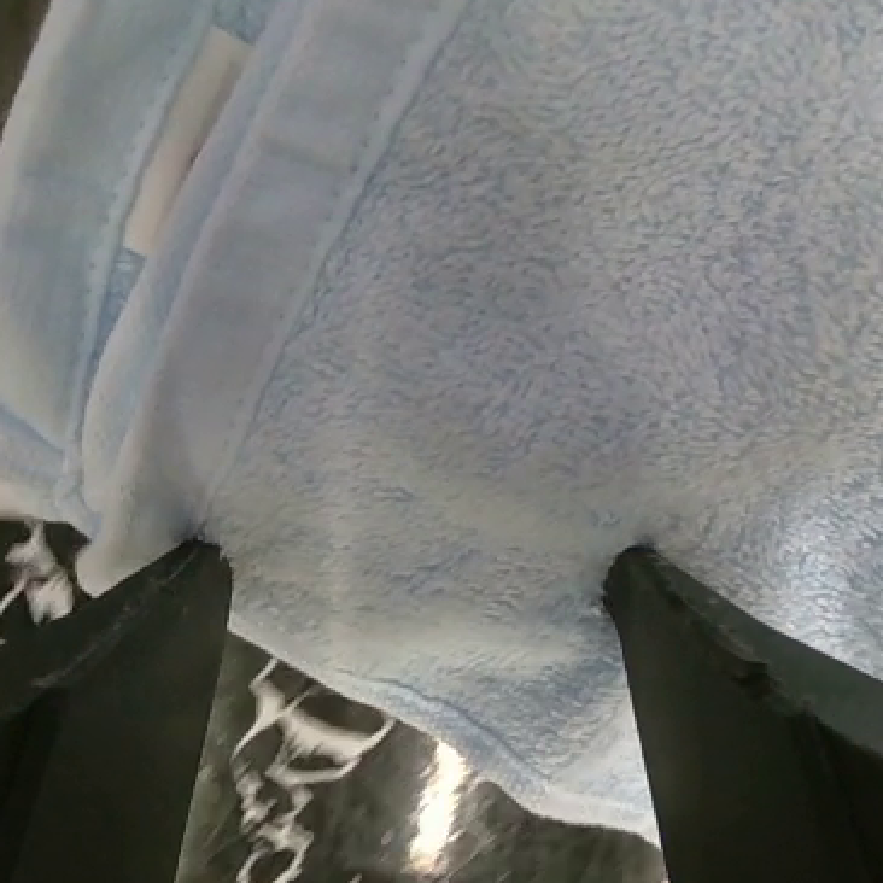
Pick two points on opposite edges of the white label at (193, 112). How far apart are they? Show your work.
Actual size: about 3.1 cm
Endpoints: (127, 247), (231, 37)
Size in the image = sqrt((231 - 127)^2 + (247 - 37)^2) = 234 px
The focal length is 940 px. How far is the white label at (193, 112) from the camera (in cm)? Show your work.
Distance = focal length * actual size / size in the image = 940 * 3.1 / 234 = 12.5 cm
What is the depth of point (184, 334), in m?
0.133
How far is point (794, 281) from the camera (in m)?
0.128
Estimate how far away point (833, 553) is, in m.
0.143
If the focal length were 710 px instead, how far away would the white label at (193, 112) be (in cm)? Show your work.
Distance = focal length * actual size / size in the image = 710 * 3.1 / 234 = 9.4 cm
